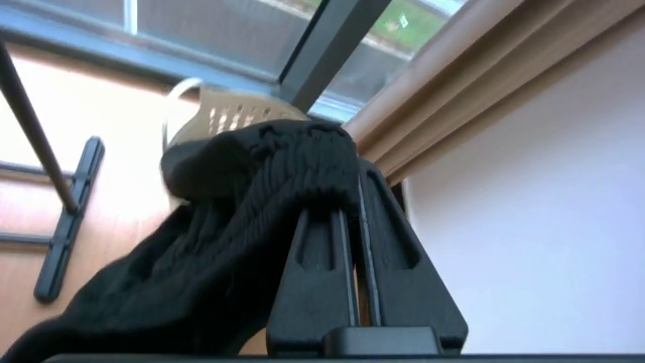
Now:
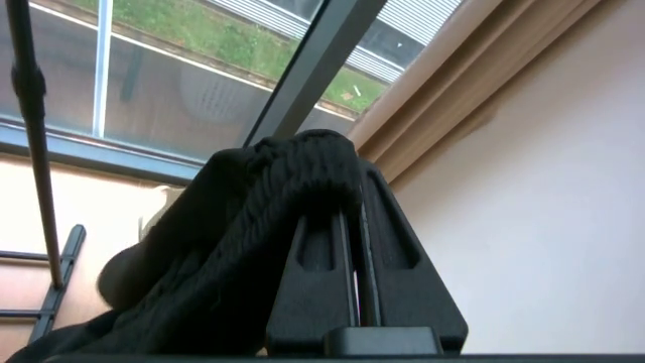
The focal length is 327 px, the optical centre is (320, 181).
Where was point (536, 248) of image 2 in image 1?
[609, 266]
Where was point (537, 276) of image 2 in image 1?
[603, 298]
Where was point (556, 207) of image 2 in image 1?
out of view
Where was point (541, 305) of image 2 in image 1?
[601, 331]
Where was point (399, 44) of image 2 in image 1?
out of view
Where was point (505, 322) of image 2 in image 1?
[549, 337]
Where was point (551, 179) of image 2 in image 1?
out of view
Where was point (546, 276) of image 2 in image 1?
[615, 301]
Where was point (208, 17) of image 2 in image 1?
out of view
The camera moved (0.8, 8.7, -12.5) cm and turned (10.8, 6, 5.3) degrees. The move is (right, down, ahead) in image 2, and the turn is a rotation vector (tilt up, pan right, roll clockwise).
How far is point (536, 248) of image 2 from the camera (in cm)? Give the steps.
In image 1: (609, 266)
Lens distortion: small
Without the rotation = (609, 266) rotated by (-10.8, -6, -5.3) degrees = (576, 300)
Shift in y = 300 − 248 = 52 px
Pixels from centre = 300 − 181 = 119 px
Depth = (focal length × move down − pixels from centre × move ahead) / shift = (327 × 8.7 − 119 × (-12.5)) / 52 = (2844.9 − (-1487.5)) / 52 = 4332.4 / 52 = 83.3 cm
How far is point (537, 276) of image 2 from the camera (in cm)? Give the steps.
In image 1: (603, 298)
Lens distortion: small
Without the rotation = (603, 298) rotated by (-10.8, -6, -5.3) degrees = (579, 334)
Shift in y = 334 − 276 = 58 px
Pixels from centre = 334 − 181 = 153 px
Depth = (focal length × move down − pixels from centre × move ahead) / shift = (327 × 8.7 − 153 × (-12.5)) / 58 = (2844.9 − (-1912.5)) / 58 = 4757.4 / 58 = 82.0 cm
